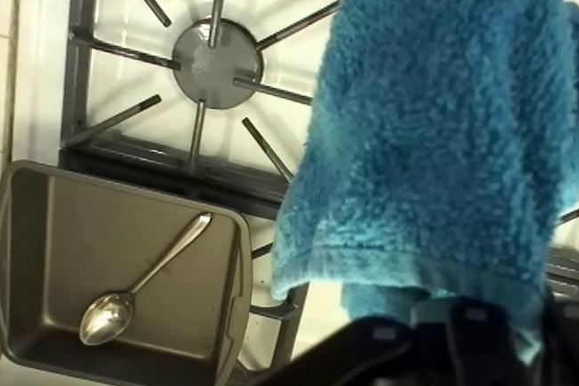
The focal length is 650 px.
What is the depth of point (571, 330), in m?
0.122
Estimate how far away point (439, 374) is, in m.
0.121
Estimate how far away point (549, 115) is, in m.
0.139
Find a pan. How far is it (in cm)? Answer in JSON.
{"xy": [178, 315], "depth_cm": 67.3}
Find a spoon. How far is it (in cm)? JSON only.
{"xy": [109, 316], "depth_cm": 65.8}
